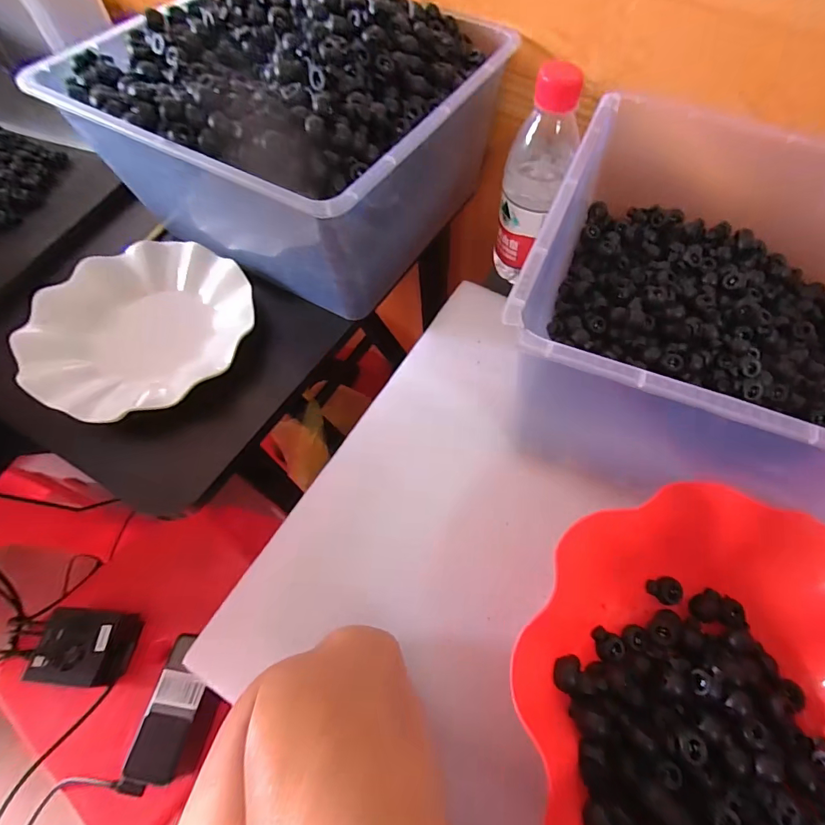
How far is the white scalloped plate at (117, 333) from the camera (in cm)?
38.3
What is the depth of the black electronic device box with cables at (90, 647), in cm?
48.3
